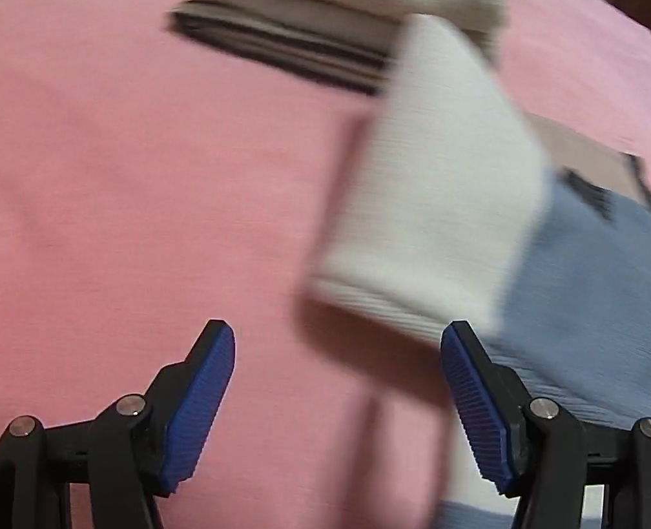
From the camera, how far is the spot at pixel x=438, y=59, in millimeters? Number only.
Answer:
173
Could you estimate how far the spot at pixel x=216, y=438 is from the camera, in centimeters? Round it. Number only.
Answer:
13
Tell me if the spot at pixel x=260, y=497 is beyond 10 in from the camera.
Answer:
No
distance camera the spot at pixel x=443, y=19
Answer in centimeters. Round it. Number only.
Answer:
20
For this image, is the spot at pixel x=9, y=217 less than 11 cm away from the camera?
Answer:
No
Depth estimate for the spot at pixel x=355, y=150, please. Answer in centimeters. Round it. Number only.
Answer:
22
